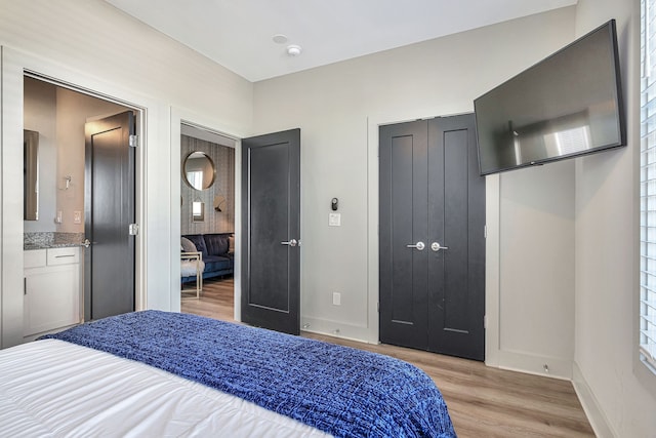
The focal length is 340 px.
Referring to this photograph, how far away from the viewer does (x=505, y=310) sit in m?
2.73

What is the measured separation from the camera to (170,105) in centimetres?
300

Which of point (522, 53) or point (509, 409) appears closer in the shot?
point (509, 409)

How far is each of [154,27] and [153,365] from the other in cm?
279

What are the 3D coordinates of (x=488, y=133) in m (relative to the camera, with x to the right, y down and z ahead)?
(1.20, -0.64, 2.53)

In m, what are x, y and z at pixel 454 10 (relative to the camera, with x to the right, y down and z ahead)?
(0.97, -1.59, 2.59)

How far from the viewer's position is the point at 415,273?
3.06 metres

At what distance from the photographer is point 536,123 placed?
7.01 ft

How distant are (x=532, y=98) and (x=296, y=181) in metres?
2.07

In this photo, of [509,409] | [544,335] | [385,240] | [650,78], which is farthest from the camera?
[385,240]

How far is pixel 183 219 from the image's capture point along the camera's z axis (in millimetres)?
6559

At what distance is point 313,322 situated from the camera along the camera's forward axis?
11.8 ft

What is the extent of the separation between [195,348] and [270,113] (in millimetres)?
3036

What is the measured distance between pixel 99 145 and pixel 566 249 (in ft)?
13.5

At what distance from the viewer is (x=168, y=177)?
2.98m

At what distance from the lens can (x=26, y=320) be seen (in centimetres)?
289

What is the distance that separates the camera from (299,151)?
134 inches

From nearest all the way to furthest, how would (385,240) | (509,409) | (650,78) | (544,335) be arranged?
(650,78) < (509,409) < (544,335) < (385,240)

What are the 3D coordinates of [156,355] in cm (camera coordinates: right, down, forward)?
(-66, 53, 131)

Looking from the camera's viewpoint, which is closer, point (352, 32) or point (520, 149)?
point (520, 149)

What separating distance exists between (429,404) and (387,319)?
2071 mm

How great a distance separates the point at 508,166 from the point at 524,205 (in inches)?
18.0

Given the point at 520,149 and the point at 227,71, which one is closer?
the point at 520,149
